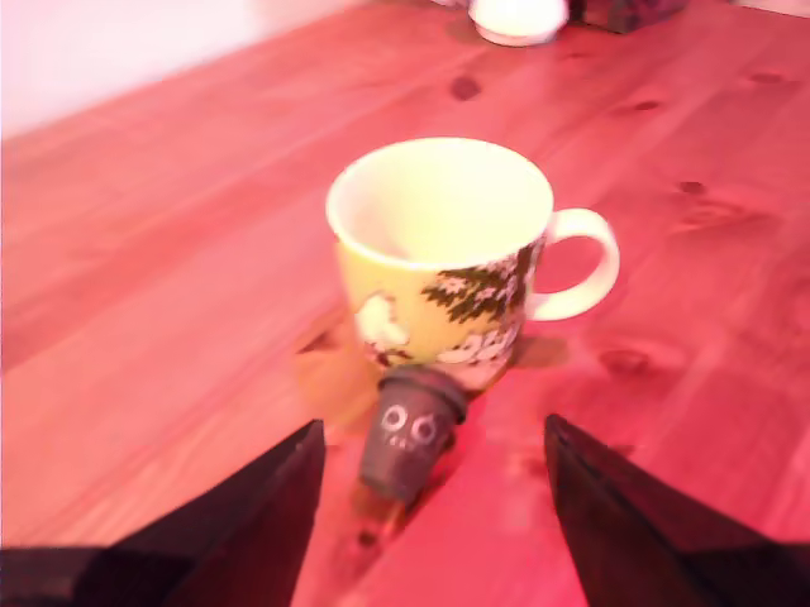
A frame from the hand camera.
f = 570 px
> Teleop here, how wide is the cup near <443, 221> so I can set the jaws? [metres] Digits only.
0.093
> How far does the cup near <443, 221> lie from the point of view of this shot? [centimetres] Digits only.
25.9
